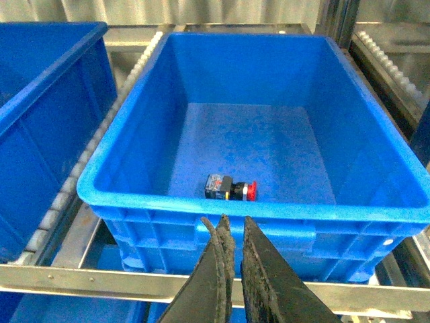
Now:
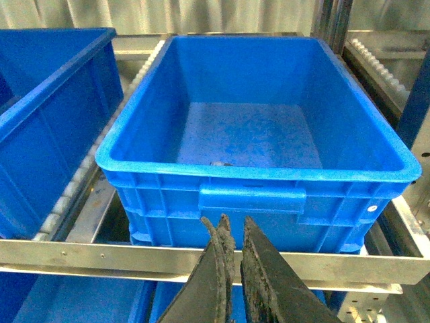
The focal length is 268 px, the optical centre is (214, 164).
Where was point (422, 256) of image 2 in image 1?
out of view
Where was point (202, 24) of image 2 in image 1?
[201, 13]
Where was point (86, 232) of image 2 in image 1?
[74, 255]
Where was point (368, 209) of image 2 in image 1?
[383, 244]
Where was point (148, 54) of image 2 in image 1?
[145, 46]
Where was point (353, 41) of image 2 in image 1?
[360, 34]
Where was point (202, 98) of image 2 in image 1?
[201, 99]
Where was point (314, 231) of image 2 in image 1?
[321, 262]
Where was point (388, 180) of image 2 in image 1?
[411, 220]
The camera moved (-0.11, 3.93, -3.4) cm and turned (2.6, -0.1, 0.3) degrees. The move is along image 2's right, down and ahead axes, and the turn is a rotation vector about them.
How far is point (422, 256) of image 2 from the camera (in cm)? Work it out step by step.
In image 1: out of view, so can't triangulate
Depth: about 34.1 cm
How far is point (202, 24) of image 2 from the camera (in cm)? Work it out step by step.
In image 1: (201, 13)
Lens distortion: small
Corrected for the turn = (201, 13) rotated by (-2.6, 0.1, -0.3) degrees = (201, 29)
Shift in y = 29 - 24 = 5 px, too small to triangulate
Depth: about 106.5 cm
